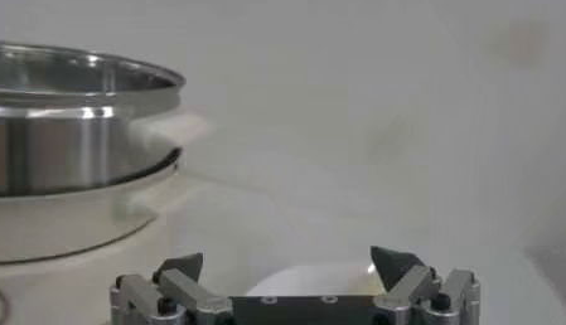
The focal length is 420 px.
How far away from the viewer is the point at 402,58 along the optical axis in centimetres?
67.1

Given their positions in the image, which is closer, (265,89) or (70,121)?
(70,121)

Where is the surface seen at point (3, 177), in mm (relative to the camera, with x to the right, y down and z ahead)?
(-190, 10, 274)

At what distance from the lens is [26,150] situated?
0.277 meters

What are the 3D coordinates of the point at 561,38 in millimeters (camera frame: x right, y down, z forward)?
(413, -184, 622)

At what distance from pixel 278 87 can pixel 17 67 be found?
39.0 centimetres

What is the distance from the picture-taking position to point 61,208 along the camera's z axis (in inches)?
12.00

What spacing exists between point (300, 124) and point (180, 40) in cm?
25.9

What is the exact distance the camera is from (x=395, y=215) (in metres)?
0.735

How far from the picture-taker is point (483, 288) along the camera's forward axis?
588 mm

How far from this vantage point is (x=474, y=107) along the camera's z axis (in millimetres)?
670

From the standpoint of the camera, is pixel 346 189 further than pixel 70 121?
Yes

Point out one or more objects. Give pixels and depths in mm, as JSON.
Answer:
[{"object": "plate", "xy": [291, 280], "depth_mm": 494}]

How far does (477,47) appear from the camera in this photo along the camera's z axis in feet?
2.121

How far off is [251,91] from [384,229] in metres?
0.330

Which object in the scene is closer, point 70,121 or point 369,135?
point 70,121

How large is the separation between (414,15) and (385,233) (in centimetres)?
35.1

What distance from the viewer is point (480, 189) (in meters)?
0.700
